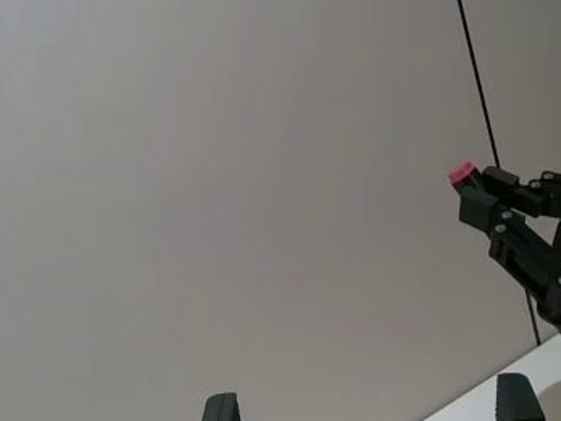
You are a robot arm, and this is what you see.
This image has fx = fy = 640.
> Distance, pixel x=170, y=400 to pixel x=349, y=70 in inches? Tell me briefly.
Around 11.0 inches, point to point.
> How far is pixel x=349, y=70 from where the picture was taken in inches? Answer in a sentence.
Its depth is about 19.0 inches.
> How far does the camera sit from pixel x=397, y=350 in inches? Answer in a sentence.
Its depth is about 21.4 inches.
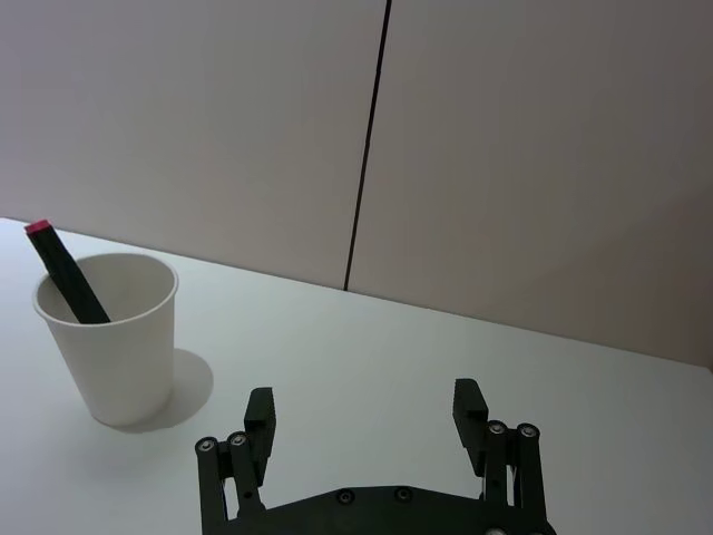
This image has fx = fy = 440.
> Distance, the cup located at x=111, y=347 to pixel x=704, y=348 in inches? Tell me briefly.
Around 23.1 inches, point to point.
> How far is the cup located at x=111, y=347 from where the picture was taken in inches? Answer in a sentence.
Its depth is about 11.1 inches.
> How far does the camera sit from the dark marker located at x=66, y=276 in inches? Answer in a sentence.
Its depth is about 11.9 inches.
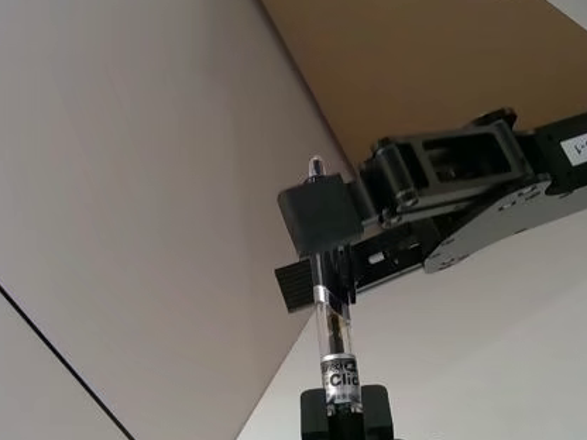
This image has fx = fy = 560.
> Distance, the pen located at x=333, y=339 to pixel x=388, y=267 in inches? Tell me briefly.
Around 2.6 inches, point to point.
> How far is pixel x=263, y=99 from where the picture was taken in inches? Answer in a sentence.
Its depth is about 32.4 inches.
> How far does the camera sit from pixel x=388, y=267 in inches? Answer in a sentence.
Its depth is about 8.8 inches.
